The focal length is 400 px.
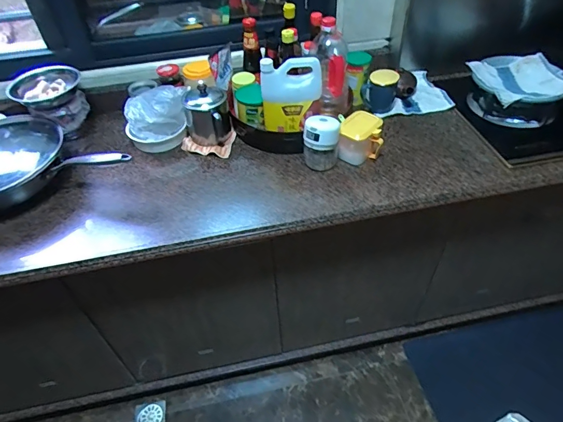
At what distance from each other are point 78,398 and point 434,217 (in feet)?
4.283

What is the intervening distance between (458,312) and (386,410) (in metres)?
0.447

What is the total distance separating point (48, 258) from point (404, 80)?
1.053m

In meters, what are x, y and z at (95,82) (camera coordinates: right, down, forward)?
(-0.531, -0.367, 1.154)

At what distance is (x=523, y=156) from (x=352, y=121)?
47.0 cm

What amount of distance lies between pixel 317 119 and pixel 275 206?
9.32 inches

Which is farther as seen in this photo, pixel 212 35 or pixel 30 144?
pixel 212 35

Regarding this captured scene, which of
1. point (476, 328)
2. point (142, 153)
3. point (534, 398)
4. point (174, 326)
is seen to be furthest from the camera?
point (476, 328)

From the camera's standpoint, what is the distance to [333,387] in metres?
1.414

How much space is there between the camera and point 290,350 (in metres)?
1.411

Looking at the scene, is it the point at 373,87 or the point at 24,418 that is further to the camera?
the point at 24,418

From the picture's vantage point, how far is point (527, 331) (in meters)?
1.537

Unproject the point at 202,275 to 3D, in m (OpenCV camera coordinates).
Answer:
(-0.210, 0.170, 1.075)

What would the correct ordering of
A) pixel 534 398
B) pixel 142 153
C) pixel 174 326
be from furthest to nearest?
pixel 534 398 > pixel 174 326 > pixel 142 153

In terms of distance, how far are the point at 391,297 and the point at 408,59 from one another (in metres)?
0.809

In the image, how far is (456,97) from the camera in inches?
49.37

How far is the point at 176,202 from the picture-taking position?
96.3 centimetres

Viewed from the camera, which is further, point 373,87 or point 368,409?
point 368,409

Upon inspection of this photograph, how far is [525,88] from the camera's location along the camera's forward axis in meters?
1.176

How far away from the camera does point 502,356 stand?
1.497 metres

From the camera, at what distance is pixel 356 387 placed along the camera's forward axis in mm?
1416

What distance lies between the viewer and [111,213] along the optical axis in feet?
3.147

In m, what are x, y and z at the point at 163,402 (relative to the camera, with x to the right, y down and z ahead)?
(-0.414, 0.672, 1.420)
